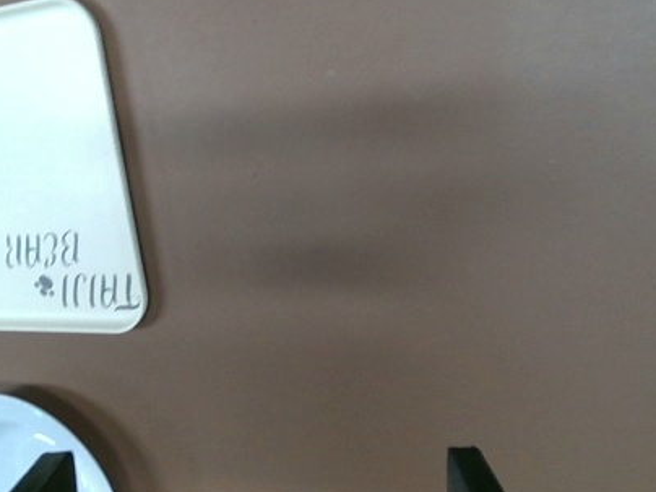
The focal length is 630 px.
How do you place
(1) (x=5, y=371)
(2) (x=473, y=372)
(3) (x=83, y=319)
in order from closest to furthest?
(2) (x=473, y=372)
(3) (x=83, y=319)
(1) (x=5, y=371)

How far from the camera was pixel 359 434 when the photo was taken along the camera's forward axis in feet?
1.574

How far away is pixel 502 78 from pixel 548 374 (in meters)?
0.195

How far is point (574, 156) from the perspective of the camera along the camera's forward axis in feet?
1.251

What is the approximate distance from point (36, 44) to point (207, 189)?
0.176 meters

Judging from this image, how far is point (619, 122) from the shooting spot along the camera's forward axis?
368 mm

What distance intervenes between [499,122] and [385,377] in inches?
7.72

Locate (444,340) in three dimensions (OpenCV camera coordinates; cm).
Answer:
(8.0, 6.5, 43.8)

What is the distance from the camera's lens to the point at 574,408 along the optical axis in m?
0.424

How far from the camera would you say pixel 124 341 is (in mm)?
526

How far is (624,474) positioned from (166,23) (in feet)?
1.442

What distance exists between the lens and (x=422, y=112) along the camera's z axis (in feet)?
1.314

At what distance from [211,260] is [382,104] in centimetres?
17.6

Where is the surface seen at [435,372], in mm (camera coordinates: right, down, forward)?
(75, 89, 447)

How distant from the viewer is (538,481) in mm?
446

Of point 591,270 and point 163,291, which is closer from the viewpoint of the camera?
point 591,270

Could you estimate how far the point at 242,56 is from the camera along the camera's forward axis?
427 mm

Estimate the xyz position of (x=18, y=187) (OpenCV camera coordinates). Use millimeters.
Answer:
(-259, -49, 514)

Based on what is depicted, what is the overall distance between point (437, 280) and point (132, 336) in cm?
26.1

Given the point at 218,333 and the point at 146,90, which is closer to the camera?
the point at 146,90

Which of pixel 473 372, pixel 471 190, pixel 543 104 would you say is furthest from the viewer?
pixel 473 372

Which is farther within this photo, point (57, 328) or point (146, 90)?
point (57, 328)

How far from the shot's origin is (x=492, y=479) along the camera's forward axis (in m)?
0.134
